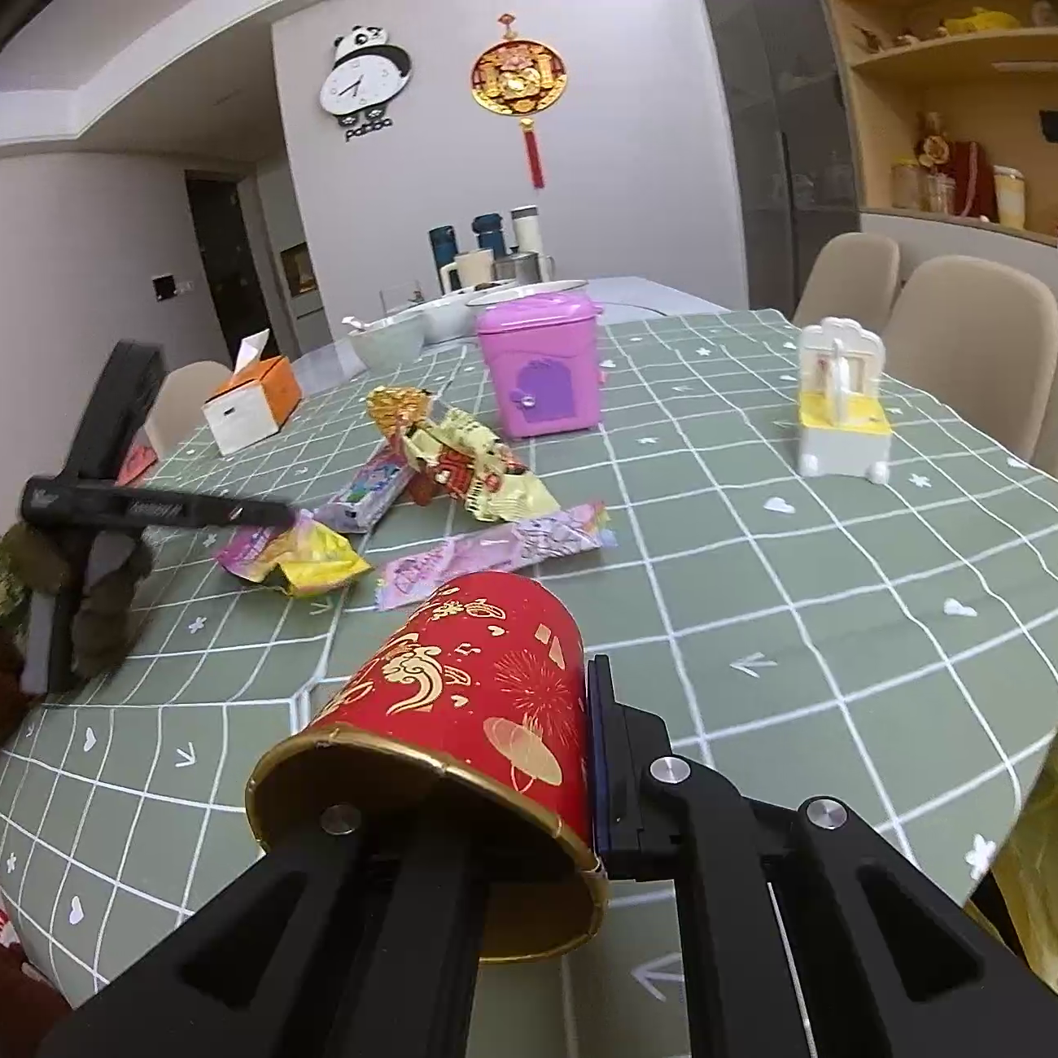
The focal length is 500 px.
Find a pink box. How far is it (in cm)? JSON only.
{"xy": [540, 339], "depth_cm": 30.0}
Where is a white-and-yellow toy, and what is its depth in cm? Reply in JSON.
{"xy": [843, 420], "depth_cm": 24.5}
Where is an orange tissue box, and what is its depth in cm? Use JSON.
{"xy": [255, 402], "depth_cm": 48.3}
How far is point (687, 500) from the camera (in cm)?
25.9
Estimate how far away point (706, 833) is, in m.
0.06
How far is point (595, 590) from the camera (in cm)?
21.3
